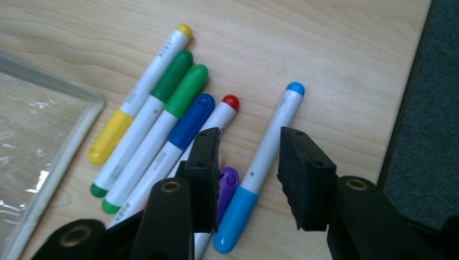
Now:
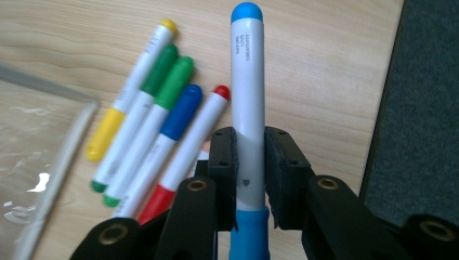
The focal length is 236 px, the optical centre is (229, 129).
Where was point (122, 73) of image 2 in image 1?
[133, 74]
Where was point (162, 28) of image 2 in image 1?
[178, 33]
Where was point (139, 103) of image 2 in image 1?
[147, 108]
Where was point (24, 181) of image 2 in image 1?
[18, 179]
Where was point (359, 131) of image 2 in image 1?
[370, 156]
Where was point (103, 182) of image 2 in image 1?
[103, 187]
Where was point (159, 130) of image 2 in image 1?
[167, 138]
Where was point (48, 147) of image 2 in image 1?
[46, 145]
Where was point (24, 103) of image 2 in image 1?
[25, 96]
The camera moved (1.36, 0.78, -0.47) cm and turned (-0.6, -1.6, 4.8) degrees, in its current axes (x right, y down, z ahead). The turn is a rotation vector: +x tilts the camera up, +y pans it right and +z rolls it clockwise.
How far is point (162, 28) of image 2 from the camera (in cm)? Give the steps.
In image 1: (178, 33)
Lens distortion: small
Without the rotation = (178, 33) rotated by (0.6, 1.6, -4.8) degrees = (177, 35)
Shift in x = 177 - 162 = 15 px
Pixels from centre = 177 - 229 = -52 px
Depth = (focal length * move right - pixels from centre * move ahead) / shift = (236 * 1.36 - (-52) * (-0.47)) / 15 = (320.96 - 24.44) / 15 = 296.52 / 15 = 19.8 cm
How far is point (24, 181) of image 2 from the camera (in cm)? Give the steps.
In image 1: (18, 179)
Lens distortion: small
Without the rotation = (18, 179) rotated by (0.6, 1.6, -4.8) degrees = (35, 192)
Shift in x = 35 - 24 = 11 px
Pixels from centre = 35 - 229 = -194 px
Depth = (focal length * move right - pixels from centre * move ahead) / shift = (236 * 1.36 - (-194) * (-0.47)) / 11 = (320.96 - 91.18) / 11 = 229.78 / 11 = 20.9 cm
